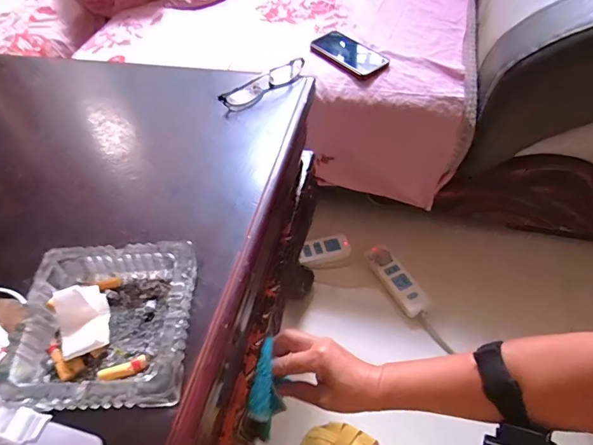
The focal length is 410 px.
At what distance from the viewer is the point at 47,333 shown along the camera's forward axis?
0.982ft

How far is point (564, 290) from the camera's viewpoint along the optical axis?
42.48 inches

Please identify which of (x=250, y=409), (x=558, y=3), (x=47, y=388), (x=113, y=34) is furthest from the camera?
(x=113, y=34)

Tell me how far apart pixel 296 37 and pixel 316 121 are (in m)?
0.219

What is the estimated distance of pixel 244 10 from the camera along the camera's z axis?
1023 millimetres

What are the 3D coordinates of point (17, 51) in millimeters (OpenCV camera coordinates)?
(-724, -442, 1032)

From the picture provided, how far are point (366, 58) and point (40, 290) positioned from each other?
734mm

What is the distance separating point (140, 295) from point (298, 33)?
0.789m

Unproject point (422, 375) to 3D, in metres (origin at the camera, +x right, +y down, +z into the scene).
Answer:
(0.122, 0.148, 0.403)

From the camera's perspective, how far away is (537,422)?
0.361m

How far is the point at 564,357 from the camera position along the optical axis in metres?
0.345

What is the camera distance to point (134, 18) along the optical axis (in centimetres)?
108.6

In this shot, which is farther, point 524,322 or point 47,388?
point 524,322

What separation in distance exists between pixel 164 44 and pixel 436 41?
0.626m

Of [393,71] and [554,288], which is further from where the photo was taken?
[554,288]

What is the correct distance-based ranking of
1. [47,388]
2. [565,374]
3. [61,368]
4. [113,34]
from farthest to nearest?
[113,34] → [565,374] → [61,368] → [47,388]

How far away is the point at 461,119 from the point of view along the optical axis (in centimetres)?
78.7

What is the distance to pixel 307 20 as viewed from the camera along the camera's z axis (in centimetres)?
97.8

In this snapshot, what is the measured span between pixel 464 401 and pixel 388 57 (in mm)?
677

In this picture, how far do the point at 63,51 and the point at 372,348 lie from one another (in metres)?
1.110

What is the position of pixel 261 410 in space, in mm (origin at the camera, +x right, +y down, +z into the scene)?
(-36, 190, 412)

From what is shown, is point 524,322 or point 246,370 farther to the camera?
point 524,322

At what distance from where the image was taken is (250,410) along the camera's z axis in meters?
0.409
